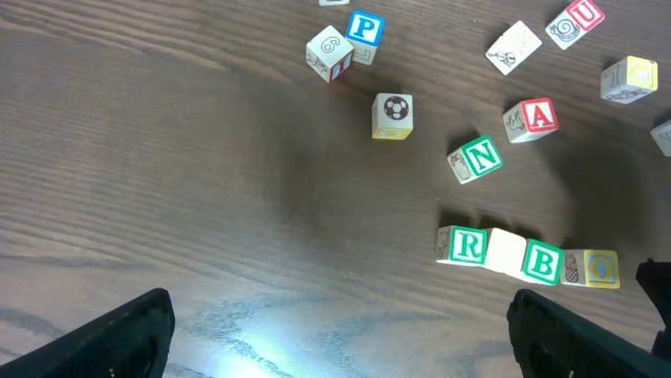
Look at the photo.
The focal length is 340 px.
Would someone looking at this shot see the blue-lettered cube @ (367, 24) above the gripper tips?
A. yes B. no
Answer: A
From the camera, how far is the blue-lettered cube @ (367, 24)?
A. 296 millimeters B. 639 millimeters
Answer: A
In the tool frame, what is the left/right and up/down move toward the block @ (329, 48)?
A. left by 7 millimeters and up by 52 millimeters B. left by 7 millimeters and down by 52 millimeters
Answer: A
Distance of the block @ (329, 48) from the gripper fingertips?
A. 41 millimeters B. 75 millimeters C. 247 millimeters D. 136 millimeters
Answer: C
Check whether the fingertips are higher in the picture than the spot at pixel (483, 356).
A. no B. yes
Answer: B
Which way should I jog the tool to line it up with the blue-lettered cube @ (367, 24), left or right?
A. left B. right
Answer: B
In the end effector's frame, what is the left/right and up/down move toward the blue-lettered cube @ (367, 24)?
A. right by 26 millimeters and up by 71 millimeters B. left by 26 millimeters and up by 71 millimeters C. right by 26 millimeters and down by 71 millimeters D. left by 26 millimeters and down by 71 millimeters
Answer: A
